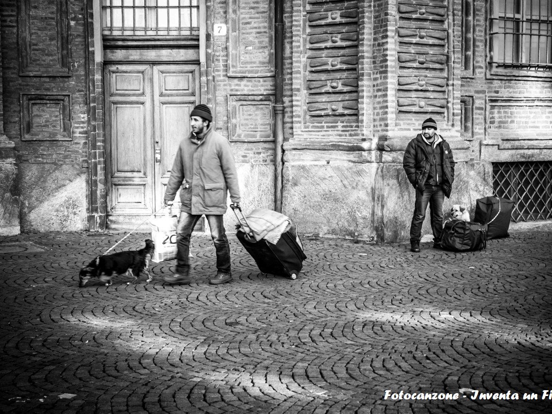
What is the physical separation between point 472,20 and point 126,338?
965 cm

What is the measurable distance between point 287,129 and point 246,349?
288 inches

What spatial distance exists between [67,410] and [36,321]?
7.88 feet

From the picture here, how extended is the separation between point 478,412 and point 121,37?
10093mm

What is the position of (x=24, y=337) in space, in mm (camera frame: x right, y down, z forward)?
(-2116, 1095, 5855)

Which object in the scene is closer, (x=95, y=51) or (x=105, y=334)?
(x=105, y=334)

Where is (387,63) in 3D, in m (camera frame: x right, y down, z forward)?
(1.81, -2.32, 11.11)

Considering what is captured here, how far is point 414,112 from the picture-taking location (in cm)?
1145

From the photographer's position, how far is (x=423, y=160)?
1039 cm

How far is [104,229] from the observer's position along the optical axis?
12.5 m

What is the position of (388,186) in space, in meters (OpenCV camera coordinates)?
(1.82, -0.34, 11.18)

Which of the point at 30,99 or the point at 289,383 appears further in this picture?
the point at 30,99

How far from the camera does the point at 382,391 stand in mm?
4526

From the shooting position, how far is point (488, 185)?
12916mm

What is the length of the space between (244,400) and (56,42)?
9.49 m

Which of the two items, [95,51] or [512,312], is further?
[95,51]

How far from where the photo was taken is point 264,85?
40.7ft

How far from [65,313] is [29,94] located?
666 centimetres

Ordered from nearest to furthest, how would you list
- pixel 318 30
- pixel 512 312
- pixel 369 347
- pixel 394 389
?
pixel 394 389 → pixel 369 347 → pixel 512 312 → pixel 318 30

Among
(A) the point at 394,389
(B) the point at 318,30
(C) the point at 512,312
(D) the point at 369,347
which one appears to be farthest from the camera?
(B) the point at 318,30

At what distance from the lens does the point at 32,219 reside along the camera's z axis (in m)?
12.1

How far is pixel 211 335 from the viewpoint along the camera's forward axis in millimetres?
5930

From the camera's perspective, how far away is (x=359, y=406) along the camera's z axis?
427 centimetres
